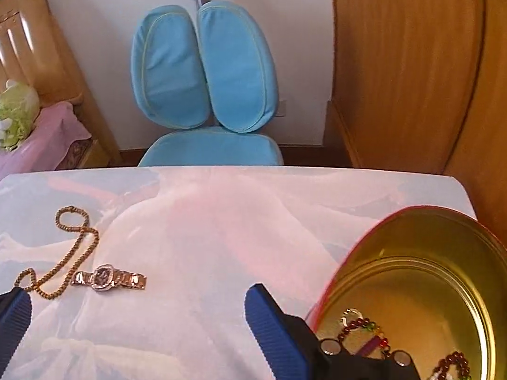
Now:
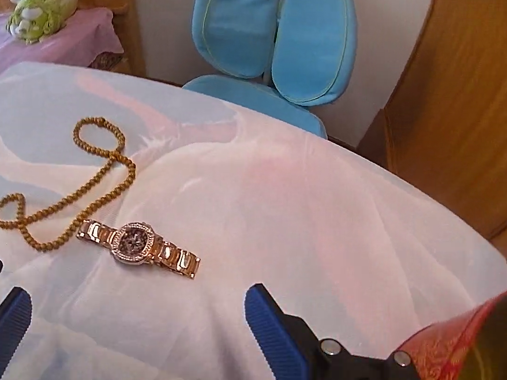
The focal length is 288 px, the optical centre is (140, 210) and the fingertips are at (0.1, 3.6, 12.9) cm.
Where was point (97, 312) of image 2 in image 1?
[91, 324]
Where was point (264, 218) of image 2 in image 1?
[185, 238]
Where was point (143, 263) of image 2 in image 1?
[110, 287]
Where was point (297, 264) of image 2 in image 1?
[214, 261]
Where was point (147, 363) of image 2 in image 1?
[127, 347]
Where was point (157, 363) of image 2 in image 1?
[134, 346]
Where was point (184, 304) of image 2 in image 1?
[142, 305]
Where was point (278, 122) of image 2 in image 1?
[190, 168]
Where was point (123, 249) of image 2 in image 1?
[98, 282]
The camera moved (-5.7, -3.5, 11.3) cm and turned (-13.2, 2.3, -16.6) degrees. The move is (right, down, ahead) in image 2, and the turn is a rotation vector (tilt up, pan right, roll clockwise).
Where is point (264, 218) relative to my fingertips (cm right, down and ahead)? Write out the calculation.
Match in image 1: (185, 238)
Lens distortion: too large to triangulate
Depth ≈ 20.2 cm
Right of the camera ≈ 9.2 cm
Down from the camera ≈ 0.6 cm
From the fingertips = (right, down, depth) - fingertips = (9.2, 0.6, 20.2) - (0.1, 3.6, 12.9) = (9.1, -3.0, 7.3) cm
If I closed now, would that point be between the fingertips? no
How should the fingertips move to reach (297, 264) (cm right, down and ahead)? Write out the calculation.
Match in image 1: (214, 261)
Lens distortion: too large to triangulate
Depth ≈ 18.1 cm
Right of the camera ≈ 11.2 cm
Down from the camera ≈ 3.9 cm
From the fingertips = (right, down, depth) - fingertips = (11.2, 3.9, 18.1) - (0.1, 3.6, 12.9) = (11.1, 0.3, 5.2) cm
If I closed now, would that point be between the fingertips? no
